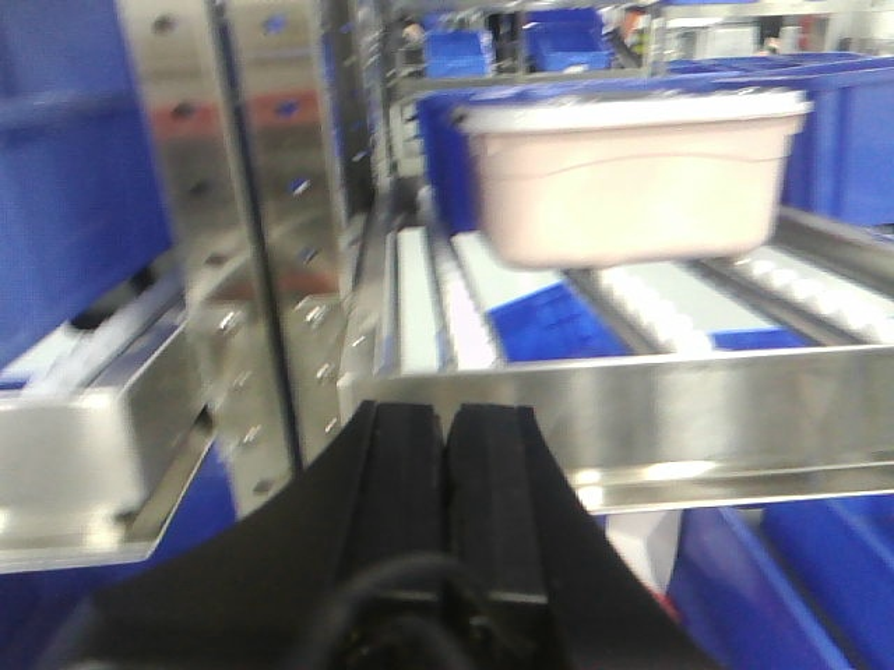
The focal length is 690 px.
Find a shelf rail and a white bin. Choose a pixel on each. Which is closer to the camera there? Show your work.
Shelf rail: at (727, 405), depth ≈ 38.8 cm
White bin: at (629, 173), depth ≈ 64.7 cm
Compare the depths: 38.8 < 64.7
Closer to the camera: shelf rail
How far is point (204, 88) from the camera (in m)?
0.416
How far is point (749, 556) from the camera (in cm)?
79.6
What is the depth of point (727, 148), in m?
0.650
